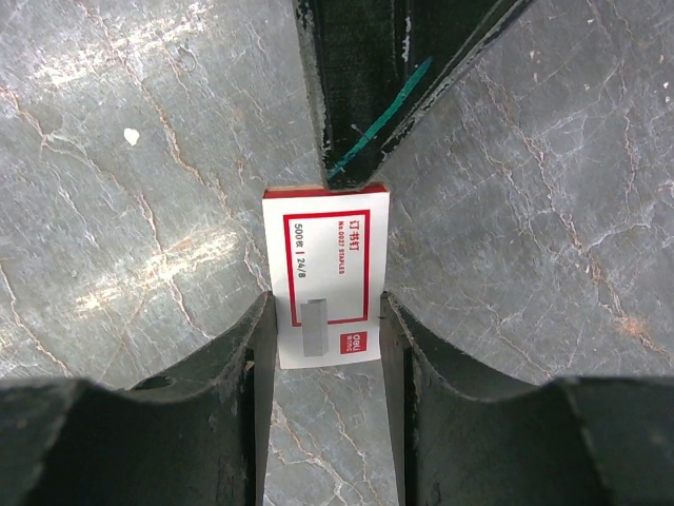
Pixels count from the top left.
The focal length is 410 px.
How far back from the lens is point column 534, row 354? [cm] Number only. 23.9
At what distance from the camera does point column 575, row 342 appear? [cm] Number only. 24.1
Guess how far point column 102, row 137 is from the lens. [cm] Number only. 18.2
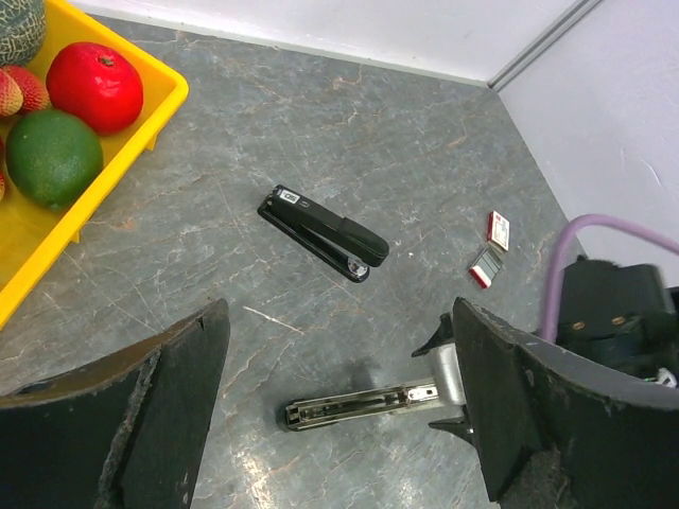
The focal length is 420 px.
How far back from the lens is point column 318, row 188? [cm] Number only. 53.6
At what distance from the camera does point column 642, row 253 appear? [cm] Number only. 82.4
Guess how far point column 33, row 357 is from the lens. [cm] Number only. 30.9
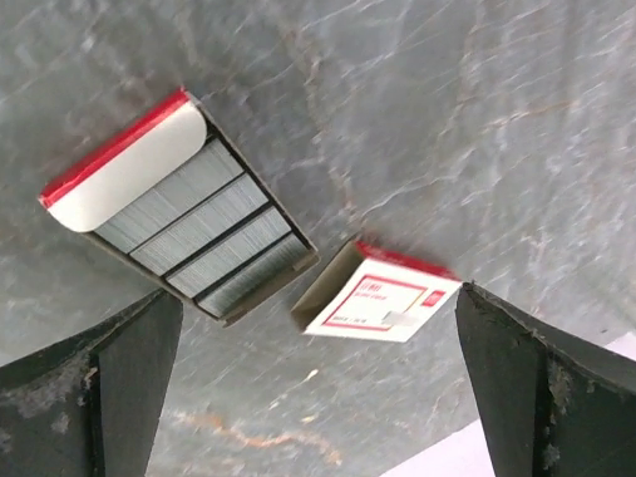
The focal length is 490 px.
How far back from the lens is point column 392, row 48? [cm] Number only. 12.7
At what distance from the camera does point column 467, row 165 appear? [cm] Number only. 17.6
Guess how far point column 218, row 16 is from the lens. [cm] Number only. 10.2
